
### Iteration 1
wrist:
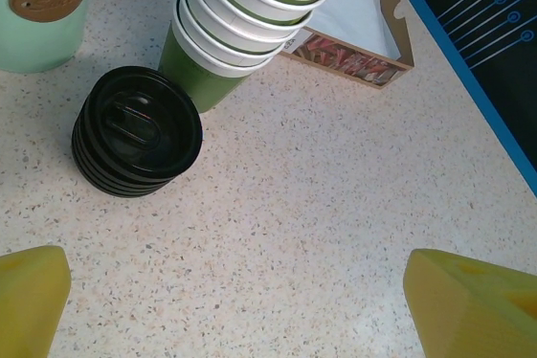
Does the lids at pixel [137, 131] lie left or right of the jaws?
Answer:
left

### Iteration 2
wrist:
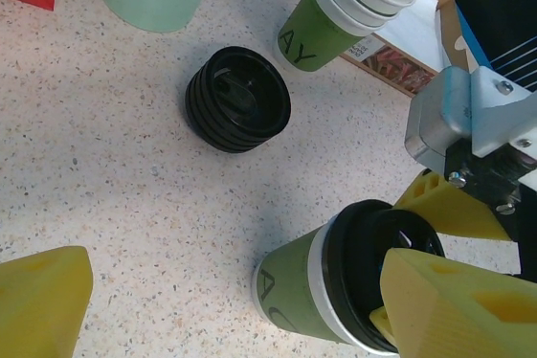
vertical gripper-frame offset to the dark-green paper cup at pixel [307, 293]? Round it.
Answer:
0.12m down
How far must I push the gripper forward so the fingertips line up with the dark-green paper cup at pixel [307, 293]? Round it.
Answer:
about 0.09m

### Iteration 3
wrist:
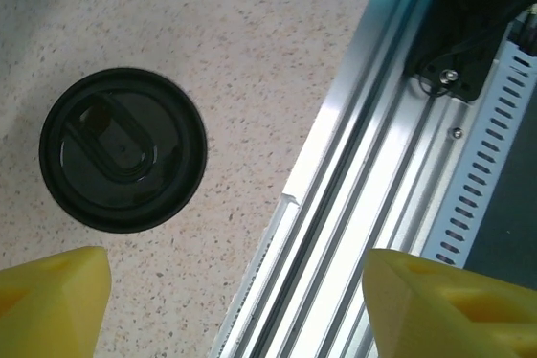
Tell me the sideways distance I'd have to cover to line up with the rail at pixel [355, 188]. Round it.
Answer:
0.10m to the right

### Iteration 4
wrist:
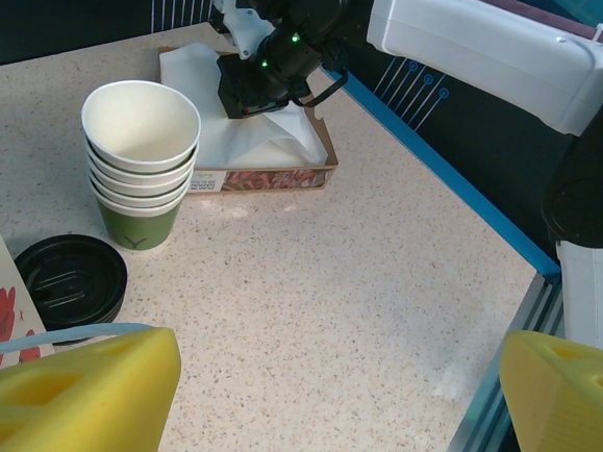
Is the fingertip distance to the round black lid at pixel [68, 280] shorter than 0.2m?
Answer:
no
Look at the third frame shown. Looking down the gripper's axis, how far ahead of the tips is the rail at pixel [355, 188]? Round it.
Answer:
about 0.20m
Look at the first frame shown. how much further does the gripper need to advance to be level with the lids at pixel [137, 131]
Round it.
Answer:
about 0.18m
